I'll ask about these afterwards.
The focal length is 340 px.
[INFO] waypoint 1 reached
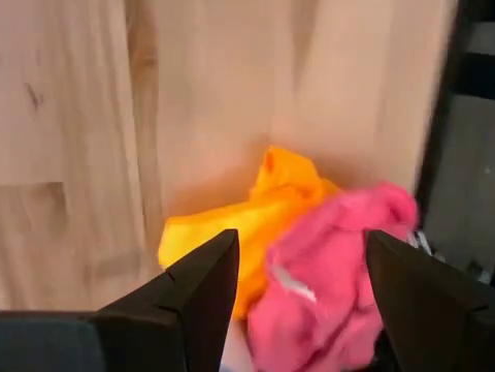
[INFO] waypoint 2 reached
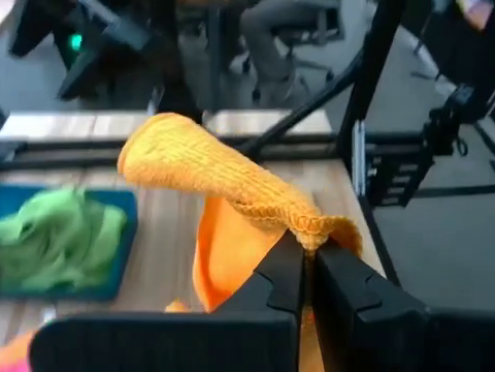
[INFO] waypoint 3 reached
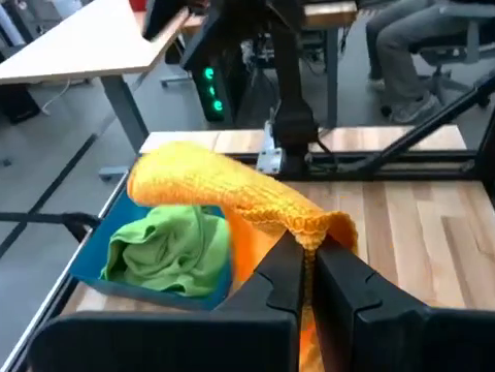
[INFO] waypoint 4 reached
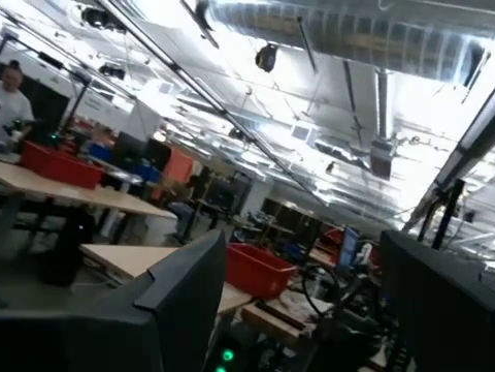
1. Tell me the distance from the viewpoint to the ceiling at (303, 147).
Approx. 542.3 cm.
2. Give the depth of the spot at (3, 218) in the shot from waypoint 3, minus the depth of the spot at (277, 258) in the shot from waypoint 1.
191.2 cm.
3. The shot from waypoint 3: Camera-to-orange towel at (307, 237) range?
Approx. 9.3 cm.
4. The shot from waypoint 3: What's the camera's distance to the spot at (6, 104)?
Approx. 294.4 cm.
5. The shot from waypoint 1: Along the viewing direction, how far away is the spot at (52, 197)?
Approx. 21.6 cm.
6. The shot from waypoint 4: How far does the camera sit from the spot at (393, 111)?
Approx. 375.8 cm.
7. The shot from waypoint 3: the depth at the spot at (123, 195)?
Approx. 64.6 cm.
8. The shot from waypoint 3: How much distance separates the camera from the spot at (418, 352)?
Approx. 3.8 cm.
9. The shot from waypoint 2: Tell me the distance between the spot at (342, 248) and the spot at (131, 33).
Approx. 24.2 cm.
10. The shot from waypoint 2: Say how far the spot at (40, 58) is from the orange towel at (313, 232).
Approx. 310.4 cm.
